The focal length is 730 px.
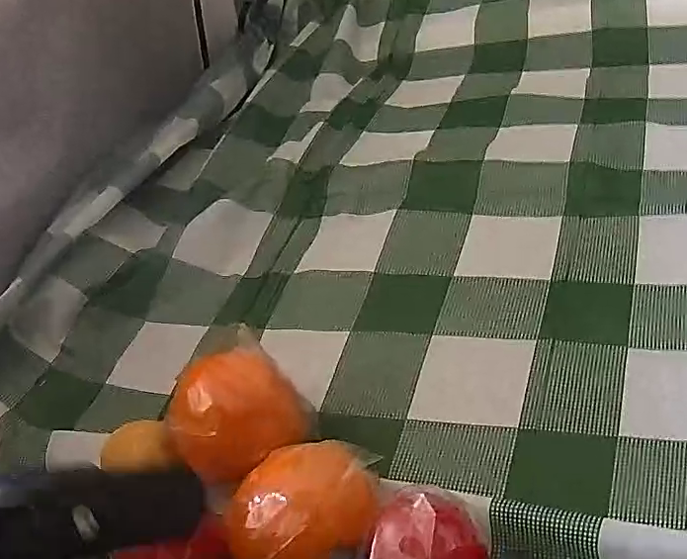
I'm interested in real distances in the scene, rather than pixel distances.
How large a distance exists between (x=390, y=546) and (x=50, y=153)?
0.24m

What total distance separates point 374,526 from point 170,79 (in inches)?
11.18

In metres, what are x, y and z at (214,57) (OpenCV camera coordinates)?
(-0.074, -0.126, 0.404)

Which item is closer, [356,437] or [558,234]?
[356,437]

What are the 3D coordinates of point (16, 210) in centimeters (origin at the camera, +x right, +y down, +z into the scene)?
(-13.9, -3.3, 29.3)

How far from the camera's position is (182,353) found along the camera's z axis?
269 millimetres

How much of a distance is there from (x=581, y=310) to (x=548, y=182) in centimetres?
6.8

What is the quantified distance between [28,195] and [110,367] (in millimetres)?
87

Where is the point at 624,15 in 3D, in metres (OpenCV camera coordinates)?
(0.138, -0.139, 0.343)

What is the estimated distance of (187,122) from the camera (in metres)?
0.36

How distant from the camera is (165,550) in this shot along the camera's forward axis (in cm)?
17.4

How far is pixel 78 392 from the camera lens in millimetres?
268

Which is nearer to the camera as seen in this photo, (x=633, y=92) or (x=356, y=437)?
(x=356, y=437)

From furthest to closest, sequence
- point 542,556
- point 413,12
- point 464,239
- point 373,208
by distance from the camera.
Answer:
point 413,12, point 373,208, point 464,239, point 542,556

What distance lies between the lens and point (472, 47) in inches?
14.70

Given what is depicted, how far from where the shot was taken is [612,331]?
0.21 metres

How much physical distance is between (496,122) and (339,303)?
0.380 ft

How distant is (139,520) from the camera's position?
159mm

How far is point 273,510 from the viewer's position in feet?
0.56

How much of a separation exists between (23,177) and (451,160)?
7.10 inches

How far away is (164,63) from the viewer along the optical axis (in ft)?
1.21

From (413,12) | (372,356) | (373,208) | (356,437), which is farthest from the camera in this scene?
(413,12)

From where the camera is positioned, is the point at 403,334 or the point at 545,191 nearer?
the point at 403,334
